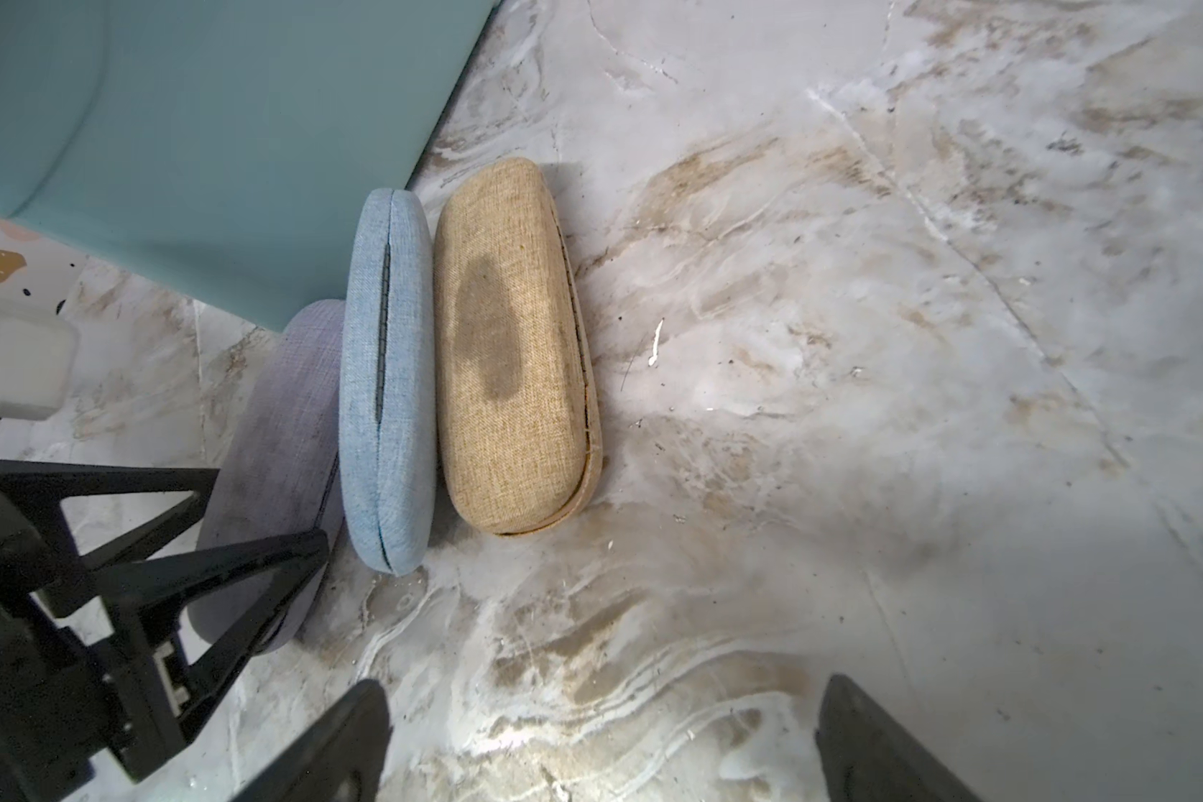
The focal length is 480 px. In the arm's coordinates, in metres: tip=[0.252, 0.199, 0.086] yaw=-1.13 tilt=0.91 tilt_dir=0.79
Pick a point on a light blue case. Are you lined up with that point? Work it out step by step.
Light blue case: at (386, 348)
Going straight down, the gripper lands at: (695, 675)
Error right in the picture ≈ -0.097 m
Error up in the picture ≈ 0.104 m
Picture right, in the arm's axes = (cos(yaw), sin(yaw)) = (cos(-1.13), sin(-1.13)) = (0.427, -0.904)
Picture up, in the arm's axes = (-sin(yaw), cos(yaw)) = (0.904, 0.427)
Move = error right × picture right + error up × picture up = -0.097 × (0.427, -0.904) + 0.104 × (0.904, 0.427) = (0.053, 0.132) m
Goal = tip + move = (0.252, 0.199) + (0.053, 0.132) = (0.305, 0.331) m
Distance to move = √(0.053² + 0.132²) = 0.142 m
Lined up (within 0.02 m)? 0.142 ≥ 0.02, so no
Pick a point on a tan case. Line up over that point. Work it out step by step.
Tan case: at (515, 375)
Going straight down, the gripper lands at: (695, 675)
Error right in the picture ≈ -0.052 m
Error up in the picture ≈ 0.094 m
Picture right, in the arm's axes = (cos(yaw), sin(yaw)) = (cos(-1.13), sin(-1.13)) = (0.427, -0.904)
Picture up, in the arm's axes = (-sin(yaw), cos(yaw)) = (0.904, 0.427)
Move = error right × picture right + error up × picture up = -0.052 × (0.427, -0.904) + 0.094 × (0.904, 0.427) = (0.063, 0.087) m
Goal = tip + move = (0.252, 0.199) + (0.063, 0.087) = (0.315, 0.286) m
Distance to move = √(0.063² + 0.087²) = 0.107 m
Lined up before moving (within 0.02 m)? 0.107 ≥ 0.02, so no
